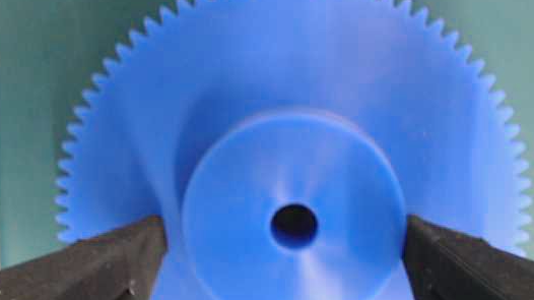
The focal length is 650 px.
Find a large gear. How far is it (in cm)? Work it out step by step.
Location: (313, 97)
Edges: (105, 74), (406, 280)
Size in pixels = sqrt((406 - 105)^2 + (280 - 74)^2) = 365 px
True size: about 8.7 cm
Distance = focal length * true size / size in pixels = 650 * 8.7 / 365 = 15.5 cm
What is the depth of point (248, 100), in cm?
15.0
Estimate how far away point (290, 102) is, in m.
0.150
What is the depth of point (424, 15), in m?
0.149
